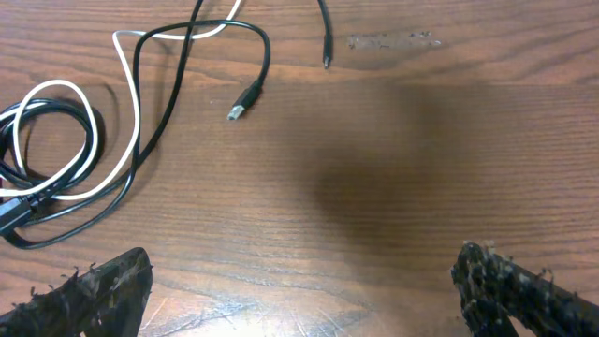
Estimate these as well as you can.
What's the range from the camera to point (390, 178)? -> About 9.2 inches from the camera.
How far is point (316, 55) beyond point (104, 296) as seen from the camera? -> The gap is 7.8 inches.
How far would I have to move to get from point (337, 236) to point (508, 162) in a straight line? -> Straight line: 5.6 inches.
What's the depth to point (508, 162)? -> Roughly 9.1 inches.
Range to point (255, 188)? -> Around 9.4 inches.
Estimate how far from the lens point (377, 250) is. -> Roughly 8.6 inches from the viewpoint.
What's the range from the camera to point (337, 236)? -> The camera is 8.8 inches from point (337, 236).
Distance from point (390, 178) to point (104, 296)? -> About 7.9 inches, straight-line.
